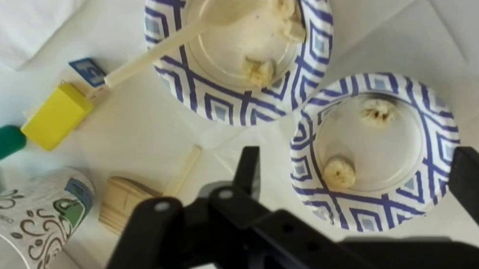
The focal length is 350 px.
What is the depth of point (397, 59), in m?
0.31
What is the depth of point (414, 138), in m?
0.31
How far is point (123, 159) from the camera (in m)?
0.37
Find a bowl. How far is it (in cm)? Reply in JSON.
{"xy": [397, 155], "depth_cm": 32.0}
